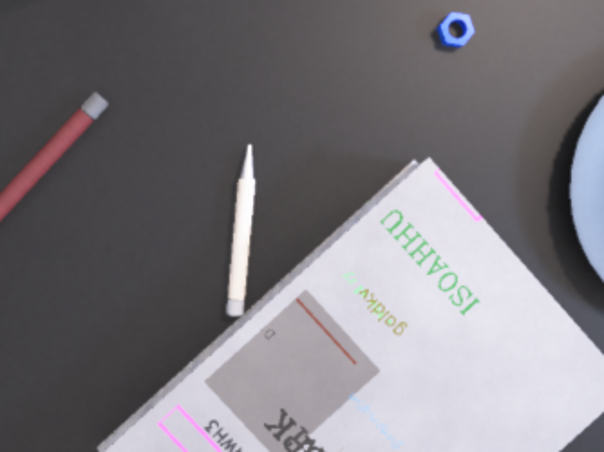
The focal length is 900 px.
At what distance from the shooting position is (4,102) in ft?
1.56

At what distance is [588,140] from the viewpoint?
0.49 metres

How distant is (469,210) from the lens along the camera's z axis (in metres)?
0.47

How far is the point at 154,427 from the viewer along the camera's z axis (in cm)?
45.6

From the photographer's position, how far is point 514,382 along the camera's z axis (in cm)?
47.3
